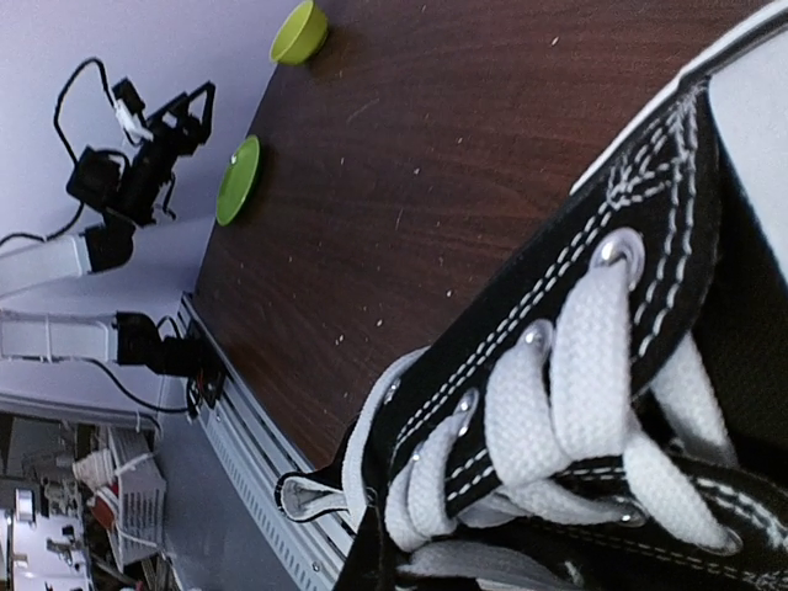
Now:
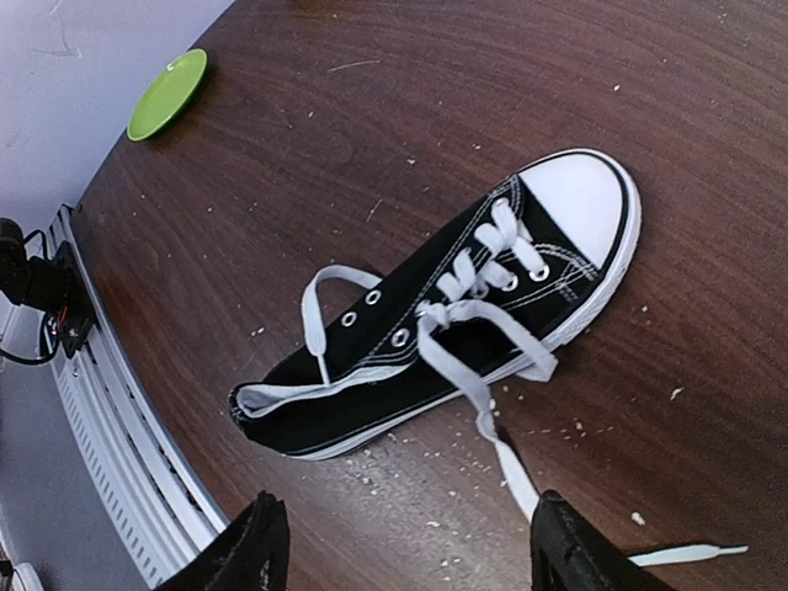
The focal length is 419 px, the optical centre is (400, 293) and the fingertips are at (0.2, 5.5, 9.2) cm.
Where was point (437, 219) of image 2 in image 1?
[443, 209]
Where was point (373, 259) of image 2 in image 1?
[406, 257]
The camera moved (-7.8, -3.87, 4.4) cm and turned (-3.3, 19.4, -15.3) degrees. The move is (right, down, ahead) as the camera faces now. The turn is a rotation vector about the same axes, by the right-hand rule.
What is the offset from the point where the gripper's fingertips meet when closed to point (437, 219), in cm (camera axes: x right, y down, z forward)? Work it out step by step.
In image 1: (443, 209)
Lens distortion: small
With the camera's turn undone = (443, 209) rotated by (3.3, -19.4, 15.3) degrees = (325, 178)
Parallax in x = 325 - 437 = -112 px
Pixels from centre = 325 - 400 = -75 px
Depth = (focal length * move right - pixels from centre * move ahead) / parallax = (419 * (-7.8) - (-75) * 4.4) / (-112) = (-3268.2 - (-330)) / (-112) = -2938.2 / (-112) = 26.2 cm
Right of the camera = (x - centre x) * depth / focal length = (437 - 400) * 26.2 / 419 = 2.3 cm
Down from the camera = (y - centre y) * depth / focal length = (219 - 293) * 26.2 / 419 = -4.6 cm
Offset = (right, down, depth) - fingertips = (2.3, -4.6, 26.2) - (0.2, 5.5, 9.2) = (2.1, -10.1, 17.0) cm
If I closed now, would that point be between the fingertips? no
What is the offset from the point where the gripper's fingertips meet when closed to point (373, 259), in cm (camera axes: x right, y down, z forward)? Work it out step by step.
In image 1: (406, 257)
Lens distortion: small
With the camera's turn undone = (406, 257) rotated by (3.3, -19.4, 15.3) degrees = (274, 213)
Parallax in x = 274 - 373 = -99 px
Pixels from centre = 274 - 400 = -126 px
Depth = (focal length * move right - pixels from centre * move ahead) / parallax = (419 * (-7.8) - (-126) * 4.4) / (-99) = (-3268.2 - (-554.4)) / (-99) = -2713.8 / (-99) = 27.4 cm
Right of the camera = (x - centre x) * depth / focal length = (373 - 400) * 27.4 / 419 = -1.8 cm
Down from the camera = (y - centre y) * depth / focal length = (259 - 293) * 27.4 / 419 = -2.2 cm
Offset = (right, down, depth) - fingertips = (-1.8, -2.2, 27.4) - (0.2, 5.5, 9.2) = (-2.0, -7.7, 18.2) cm
If I closed now, would that point be between the fingertips? no
